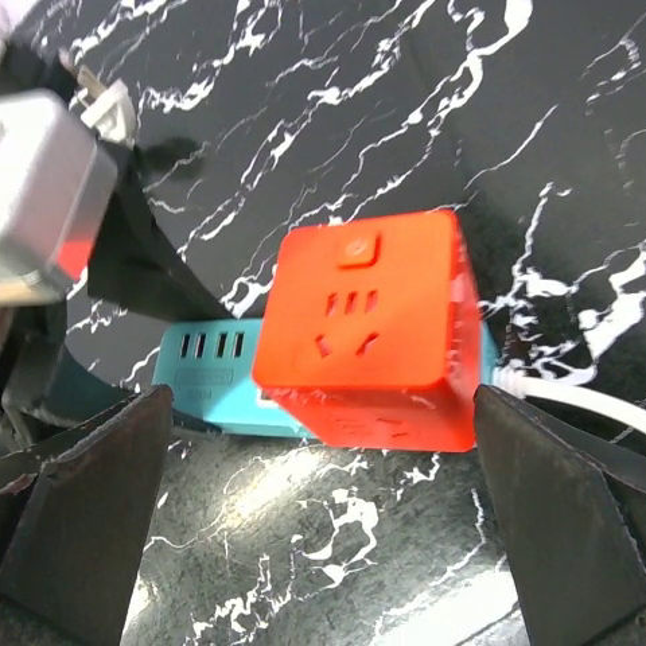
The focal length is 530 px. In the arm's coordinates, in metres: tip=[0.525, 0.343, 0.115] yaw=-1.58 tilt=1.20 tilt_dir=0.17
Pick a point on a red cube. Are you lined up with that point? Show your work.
Red cube: pixel (369, 330)
Where the gripper would land, going straight down: (332, 401)
Error right in the picture ≈ 0.013 m
Error up in the picture ≈ 0.019 m
Picture right, in the arm's axes = (cos(yaw), sin(yaw)) = (cos(-1.58), sin(-1.58)) = (-0.009, -1.000)
Picture up, in the arm's axes = (-sin(yaw), cos(yaw)) = (1.000, -0.009)
Move = error right × picture right + error up × picture up = 0.013 × (-0.009, -1.000) + 0.019 × (1.000, -0.009) = (0.019, -0.013) m
Target = tip + move = (0.525, 0.343) + (0.019, -0.013) = (0.544, 0.330) m
Length of the move = √(0.019² + (-0.013)²) = 0.023 m
Lined up (within 0.02 m)? 0.023 ≥ 0.02, so no
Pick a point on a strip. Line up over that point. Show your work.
Strip: pixel (207, 364)
Where the gripper would land, going straight down: (332, 401)
Error right in the picture ≈ -0.088 m
Error up in the picture ≈ 0.031 m
Picture right, in the arm's axes = (cos(yaw), sin(yaw)) = (cos(-1.58), sin(-1.58)) = (-0.009, -1.000)
Picture up, in the arm's axes = (-sin(yaw), cos(yaw)) = (1.000, -0.009)
Move = error right × picture right + error up × picture up = -0.088 × (-0.009, -1.000) + 0.031 × (1.000, -0.009) = (0.032, 0.088) m
Target = tip + move = (0.525, 0.343) + (0.032, 0.088) = (0.557, 0.431) m
Length of the move = √(0.032² + 0.088²) = 0.094 m
Already lined up (within 0.02 m)? 0.094 ≥ 0.02, so no
